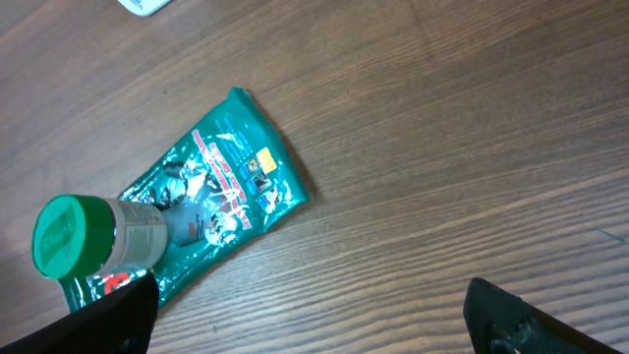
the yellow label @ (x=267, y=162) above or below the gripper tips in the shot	above
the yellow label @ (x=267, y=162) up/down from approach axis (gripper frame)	down by 3 cm
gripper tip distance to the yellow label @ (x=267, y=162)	19 cm
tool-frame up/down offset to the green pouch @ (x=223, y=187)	down by 6 cm
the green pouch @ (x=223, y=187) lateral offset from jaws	left by 8 cm
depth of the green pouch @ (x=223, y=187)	29 cm
